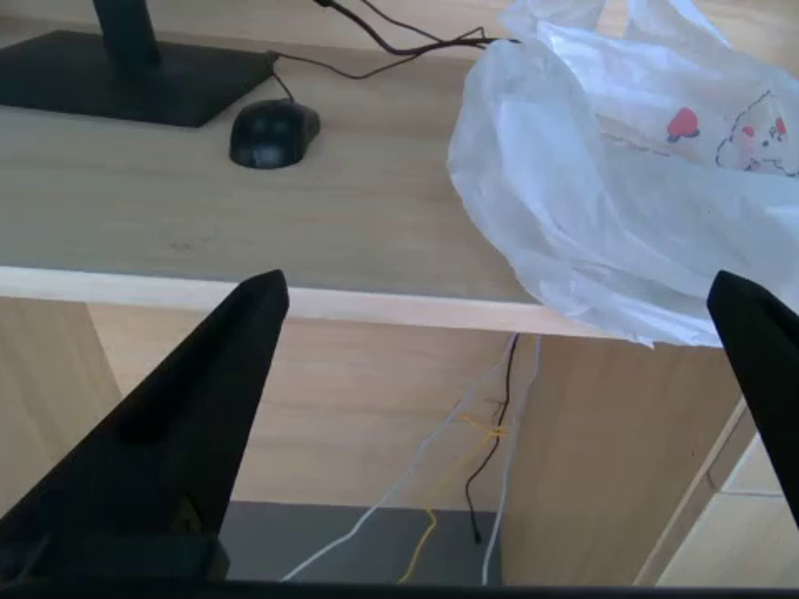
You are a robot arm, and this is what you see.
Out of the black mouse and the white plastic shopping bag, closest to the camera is the white plastic shopping bag.
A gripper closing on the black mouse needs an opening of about 0.058 m.
